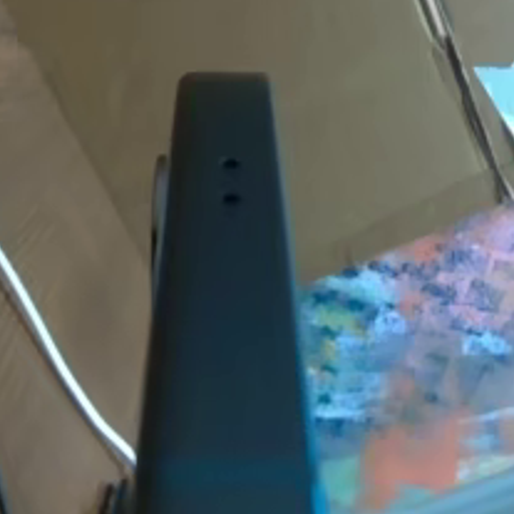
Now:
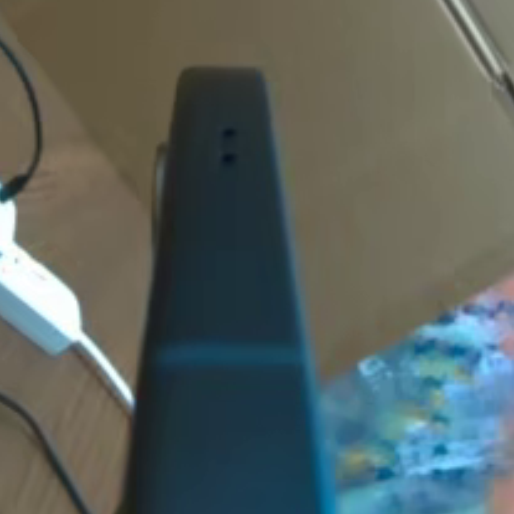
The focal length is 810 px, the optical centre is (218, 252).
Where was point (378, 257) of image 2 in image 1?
[295, 200]
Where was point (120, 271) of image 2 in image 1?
[30, 174]
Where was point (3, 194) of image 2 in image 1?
out of view
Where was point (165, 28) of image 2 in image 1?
out of view
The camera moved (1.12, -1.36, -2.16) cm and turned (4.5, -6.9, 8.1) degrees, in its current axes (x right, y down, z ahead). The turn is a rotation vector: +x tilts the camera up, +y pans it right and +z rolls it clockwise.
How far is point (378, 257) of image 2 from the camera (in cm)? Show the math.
Match in image 1: (295, 200)
Lens distortion: small
With the camera's turn undone = (295, 200) rotated by (-4.5, 6.9, -8.1) degrees = (391, 246)
Shift in x = 391 - 378 = 13 px
Pixels from centre = 391 - 218 = 173 px
Depth = (focal length * move right - pixels from centre * move ahead) / shift = (810 * 1.12 - 173 * (-2.16)) / 13 = (907.2 - (-373.68)) / 13 = 1280.88 / 13 = 98.5 cm
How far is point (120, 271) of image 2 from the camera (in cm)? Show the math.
Match in image 1: (30, 174)
Lens distortion: small
With the camera's turn undone = (30, 174) rotated by (-4.5, 6.9, -8.1) degrees = (126, 258)
Shift in y = 258 - 271 = -13 px
Pixels from centre = 258 - 252 = 6 px
Depth = (focal length * move down - pixels from centre * move ahead) / shift = (810 * (-1.36) - 6 * (-2.16)) / (-13) = (-1101.6 - (-12.96)) / (-13) = -1088.64 / (-13) = 83.7 cm
